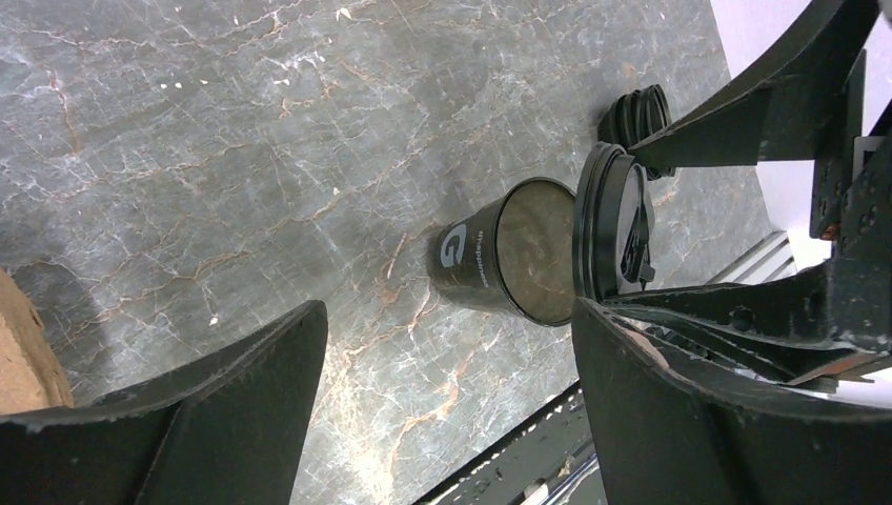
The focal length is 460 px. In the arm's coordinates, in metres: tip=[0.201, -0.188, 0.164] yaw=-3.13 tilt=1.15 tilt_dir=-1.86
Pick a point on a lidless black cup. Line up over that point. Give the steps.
Lidless black cup: at (490, 286)
Spot straight below the gripper: (309, 323)
Error right in the image ≈ 0.075 m
Error up in the image ≈ 0.019 m
Image right, in the arm's axes = (cos(yaw), sin(yaw)) = (cos(-3.13), sin(-3.13)) = (-1.000, -0.012)
Image up, in the arm's axes = (-sin(yaw), cos(yaw)) = (0.012, -1.000)
Move = error right × image right + error up × image up = 0.075 × (-1.000, -0.012) + 0.019 × (0.012, -1.000) = (-0.075, -0.020) m
New position = tip + move = (0.201, -0.188) + (-0.075, -0.020) = (0.126, -0.208) m
Distance to move = √((-0.075)² + (-0.020)²) = 0.078 m
Lined up to begin with (within 0.02 m)? 0.078 ≥ 0.02, so no
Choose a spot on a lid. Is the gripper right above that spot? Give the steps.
Lid: at (614, 273)
Spot straight below the gripper: (309, 323)
Error right in the image ≈ 0.095 m
Error up in the image ≈ 0.020 m
Image right, in the arm's axes = (cos(yaw), sin(yaw)) = (cos(-3.13), sin(-3.13)) = (-1.000, -0.012)
Image up, in the arm's axes = (-sin(yaw), cos(yaw)) = (0.012, -1.000)
Move = error right × image right + error up × image up = 0.095 × (-1.000, -0.012) + 0.020 × (0.012, -1.000) = (-0.095, -0.021) m
New position = tip + move = (0.201, -0.188) + (-0.095, -0.021) = (0.106, -0.209) m
Distance to move = √((-0.095)² + (-0.021)²) = 0.097 m
Lined up (within 0.02 m)? 0.097 ≥ 0.02, so no
